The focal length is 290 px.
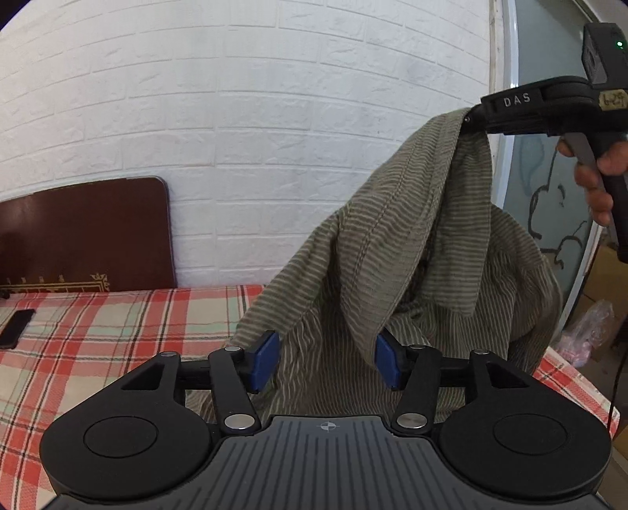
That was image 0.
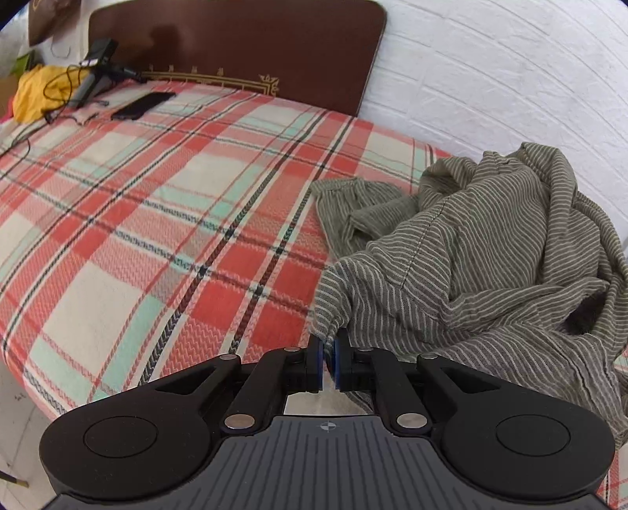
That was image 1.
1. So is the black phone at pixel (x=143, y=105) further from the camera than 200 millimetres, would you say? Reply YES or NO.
YES.
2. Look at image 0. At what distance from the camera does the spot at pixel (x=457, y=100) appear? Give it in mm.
612 millimetres.
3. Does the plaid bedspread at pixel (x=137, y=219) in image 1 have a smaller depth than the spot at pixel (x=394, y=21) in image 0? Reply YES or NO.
YES.
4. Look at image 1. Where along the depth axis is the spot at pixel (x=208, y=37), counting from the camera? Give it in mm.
440 millimetres.
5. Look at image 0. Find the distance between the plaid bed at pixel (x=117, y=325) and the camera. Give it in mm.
426 millimetres.
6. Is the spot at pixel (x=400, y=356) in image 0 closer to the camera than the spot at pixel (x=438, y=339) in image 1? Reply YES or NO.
YES.
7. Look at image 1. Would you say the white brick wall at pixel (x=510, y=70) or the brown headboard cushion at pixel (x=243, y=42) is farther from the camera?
The brown headboard cushion.
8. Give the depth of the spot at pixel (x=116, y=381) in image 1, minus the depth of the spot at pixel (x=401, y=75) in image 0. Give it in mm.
-401 millimetres.
